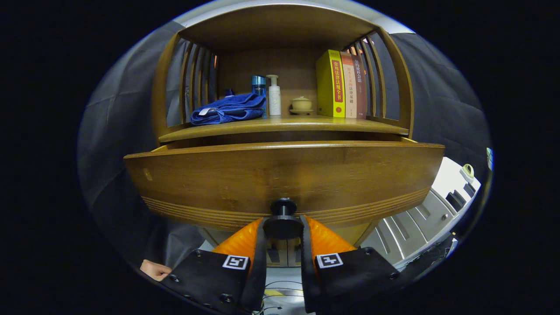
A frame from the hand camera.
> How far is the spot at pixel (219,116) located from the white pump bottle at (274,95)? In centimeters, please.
A string stretched from the spot at pixel (219,116) to the white pump bottle at (274,95) would measure 29.7 cm.
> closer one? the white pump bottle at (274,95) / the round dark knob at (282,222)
When the white pump bottle at (274,95) and the round dark knob at (282,222) are compared by distance to the camera, the closer is the round dark knob.
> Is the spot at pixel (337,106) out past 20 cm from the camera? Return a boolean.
True
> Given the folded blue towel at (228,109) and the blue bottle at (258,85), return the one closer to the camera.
Of the folded blue towel at (228,109) and the blue bottle at (258,85), the lower depth value goes to the folded blue towel.
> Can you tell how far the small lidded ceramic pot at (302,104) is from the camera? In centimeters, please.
The range from the camera to the small lidded ceramic pot at (302,104) is 48.7 cm.
